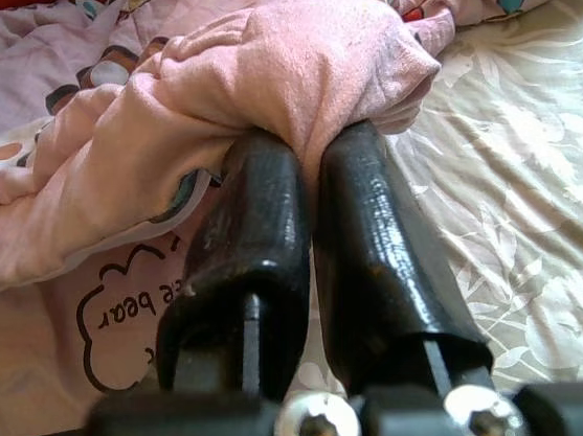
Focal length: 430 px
Prompt: Guess how far the spot at pixel [172, 138] is from the lens. Report lengths in centimeters. Round it. Reply in plain English.
Response: The spot at pixel [172, 138] has a depth from the camera of 10 cm.

Prompt: Tell me if the spot at pixel [49, 435] is beyond 63 cm from the camera. Write 1 for yes and 0 for no.
Response: 0

Prompt: Quick one: how much further out is the spot at pixel [74, 388] than the spot at pixel [336, 143]? Report lengths in centimeters. Round it. Reply in plain English.
Response: The depth gap between the spot at pixel [336, 143] and the farther spot at pixel [74, 388] is 20 cm.

Prompt: From this vantage point, how far off is the spot at pixel [544, 176]? Report lengths in centimeters. Round it. Reply in plain English.
Response: The z-distance from the camera to the spot at pixel [544, 176] is 39 cm.

Prompt: What depth would a depth sensor at the camera report for the spot at pixel [474, 110]? Report lengths in centimeters. Round it. Reply in plain English.
Response: The spot at pixel [474, 110] appears at a camera distance of 43 cm.

Prompt: Give me the direct distance from the spot at pixel [405, 388] to the spot at pixel [74, 388]. Report lengths in centimeters. Round it. Reply in plain English.
Response: The distance from the spot at pixel [405, 388] to the spot at pixel [74, 388] is 27 cm.

Prompt: Estimate the distance between the camera and the spot at pixel [405, 388]. Report lengths in centimeters. Round it. Reply in plain English.
Response: The range from the camera to the spot at pixel [405, 388] is 7 cm.

